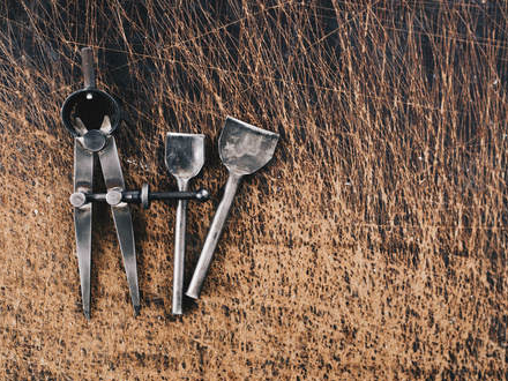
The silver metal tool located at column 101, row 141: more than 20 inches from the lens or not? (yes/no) No.
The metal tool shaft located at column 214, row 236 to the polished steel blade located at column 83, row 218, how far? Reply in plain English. It's about 3.4 inches.
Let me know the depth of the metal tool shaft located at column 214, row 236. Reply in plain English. It's about 13.1 inches away.
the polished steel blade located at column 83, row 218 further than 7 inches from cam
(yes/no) Yes.
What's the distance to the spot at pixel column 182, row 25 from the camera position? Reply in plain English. Its depth is about 13.7 inches.
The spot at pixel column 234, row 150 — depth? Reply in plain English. Depth: 13.1 inches.
